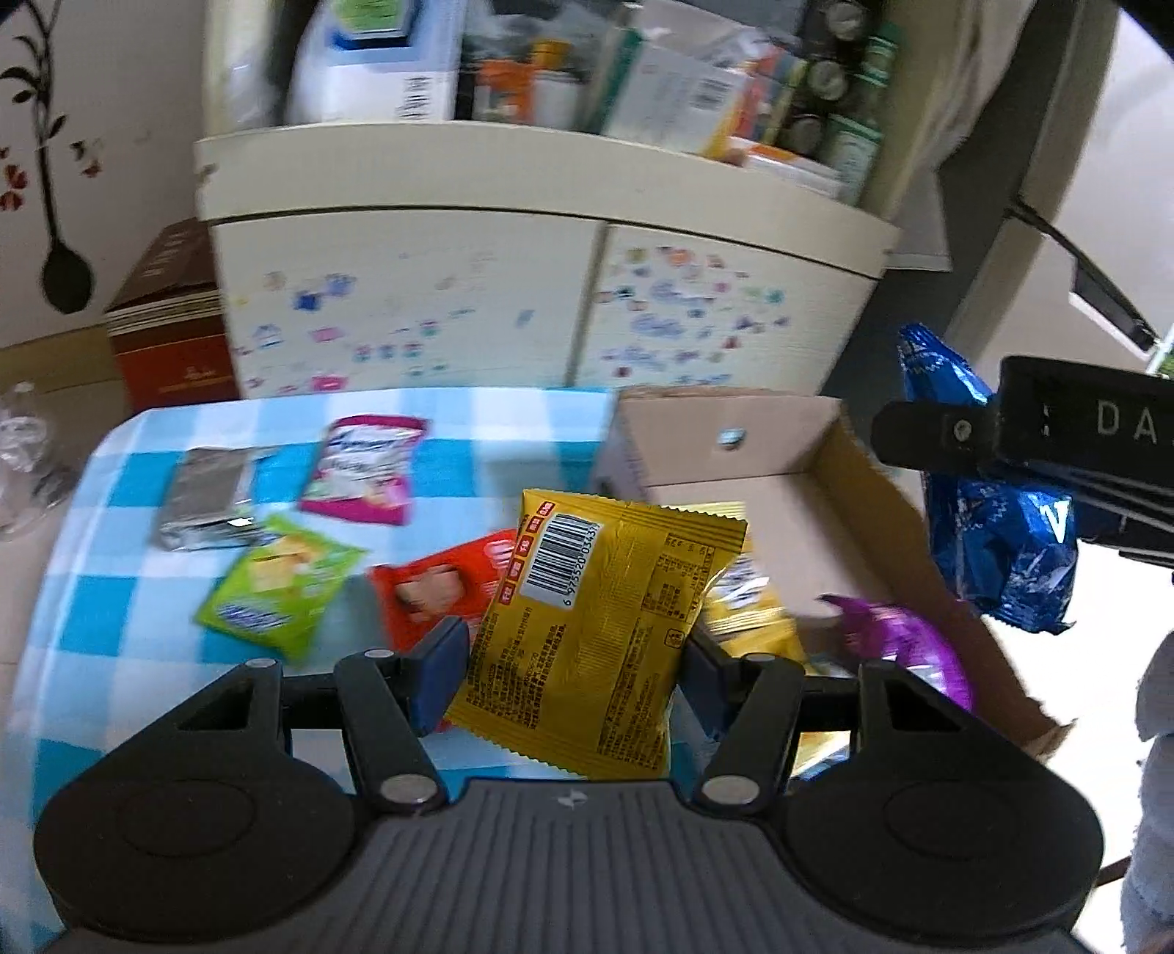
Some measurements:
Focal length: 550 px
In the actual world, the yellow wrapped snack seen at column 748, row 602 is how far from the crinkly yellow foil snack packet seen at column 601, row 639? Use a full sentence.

The 3D distance between the yellow wrapped snack seen at column 748, row 602 and the crinkly yellow foil snack packet seen at column 601, row 639 comes to 17.8 cm.

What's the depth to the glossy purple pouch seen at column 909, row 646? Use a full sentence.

From the lens, the glossy purple pouch seen at column 909, row 646 is about 24.5 cm away.

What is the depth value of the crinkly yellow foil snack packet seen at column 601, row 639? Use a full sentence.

From the lens, the crinkly yellow foil snack packet seen at column 601, row 639 is about 13.6 cm away.

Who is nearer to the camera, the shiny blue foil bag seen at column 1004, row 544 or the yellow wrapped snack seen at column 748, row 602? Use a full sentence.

Out of the shiny blue foil bag seen at column 1004, row 544 and the yellow wrapped snack seen at column 748, row 602, closest to the camera is the shiny blue foil bag.

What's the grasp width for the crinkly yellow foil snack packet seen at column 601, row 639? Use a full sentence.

The real-world width of the crinkly yellow foil snack packet seen at column 601, row 639 is close to 5.2 cm.

